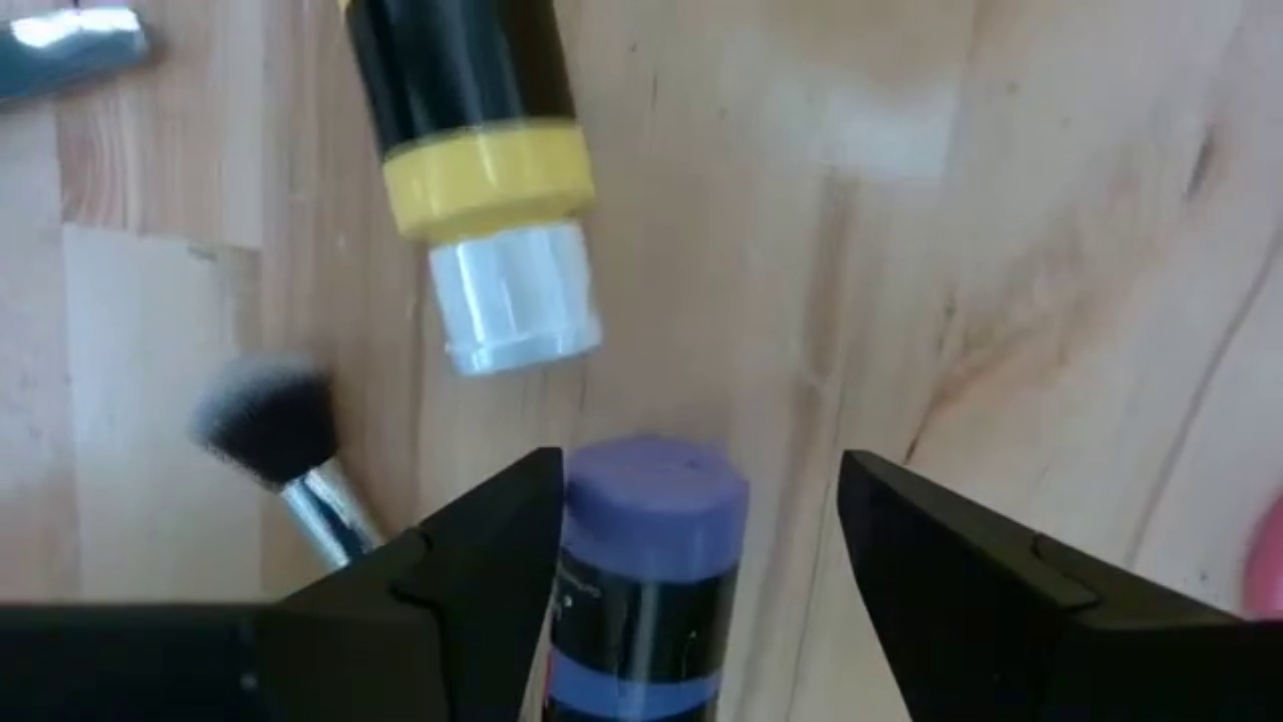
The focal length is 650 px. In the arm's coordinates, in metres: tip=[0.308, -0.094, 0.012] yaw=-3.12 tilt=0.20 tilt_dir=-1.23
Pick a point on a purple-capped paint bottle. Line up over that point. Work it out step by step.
Purple-capped paint bottle: at (642, 552)
Spot straight below the gripper: (701, 443)
Error right in the image ≈ -0.010 m
Error up in the image ≈ -0.009 m
Image right, in the arm's axes = (cos(yaw), sin(yaw)) = (cos(-3.12), sin(-3.12)) = (-1.000, -0.022)
Image up, in the arm's axes = (-sin(yaw), cos(yaw)) = (0.022, -1.000)
Move = error right · image right + error up · image up = -0.010 · (-1.000, -0.022) + (-0.009) · (0.022, -1.000) = (0.010, 0.009) m
Goal = tip + move = (0.308, -0.094) + (0.010, 0.009) = (0.318, -0.085) m
Distance to move = √(0.010² + 0.009²) = 0.013 m
Lined up to begin with (within 0.02 m)? 0.013 < 0.02, so yes
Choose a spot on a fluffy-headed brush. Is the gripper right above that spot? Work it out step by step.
Fluffy-headed brush: at (271, 434)
Spot straight below the gripper: (701, 443)
Error right in the image ≈ -0.088 m
Error up in the image ≈ 0.000 m
Image right, in the arm's axes = (cos(yaw), sin(yaw)) = (cos(-3.12), sin(-3.12)) = (-1.000, -0.022)
Image up, in the arm's axes = (-sin(yaw), cos(yaw)) = (0.022, -1.000)
Move = error right · image right + error up · image up = -0.088 · (-1.000, -0.022) + 0.000 · (0.022, -1.000) = (0.088, 0.002) m
Goal = tip + move = (0.308, -0.094) + (0.088, 0.002) = (0.396, -0.092) m
Distance to move = √(0.088² + 0.002²) = 0.088 m
Lined up (within 0.02 m)? 0.088 ≥ 0.02, so no
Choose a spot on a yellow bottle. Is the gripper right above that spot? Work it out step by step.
Yellow bottle: at (472, 163)
Spot straight below the gripper: (701, 443)
Error right in the image ≈ -0.035 m
Error up in the image ≈ 0.049 m
Image right, in the arm's axes = (cos(yaw), sin(yaw)) = (cos(-3.12), sin(-3.12)) = (-1.000, -0.022)
Image up, in the arm's axes = (-sin(yaw), cos(yaw)) = (0.022, -1.000)
Move = error right · image right + error up · image up = -0.035 · (-1.000, -0.022) + 0.049 · (0.022, -1.000) = (0.036, -0.048) m
Goal = tip + move = (0.308, -0.094) + (0.036, -0.048) = (0.344, -0.142) m
Distance to move = √(0.036² + (-0.048)²) = 0.060 m
Lined up (within 0.02 m)? 0.060 ≥ 0.02, so no
